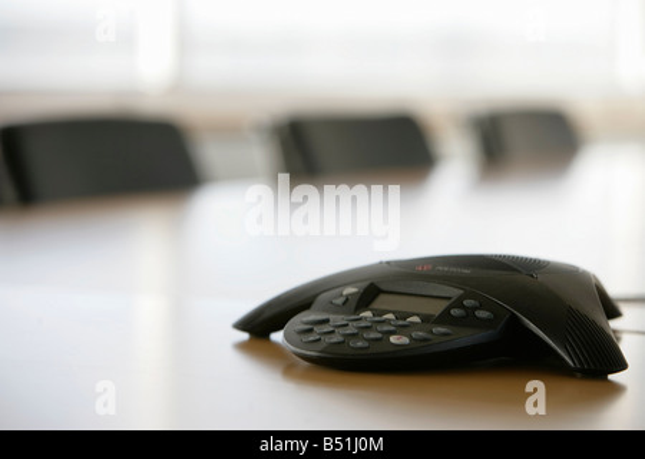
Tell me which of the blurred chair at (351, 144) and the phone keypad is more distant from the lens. the blurred chair
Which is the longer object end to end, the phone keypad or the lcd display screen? the phone keypad
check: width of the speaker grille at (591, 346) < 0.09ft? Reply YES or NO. NO
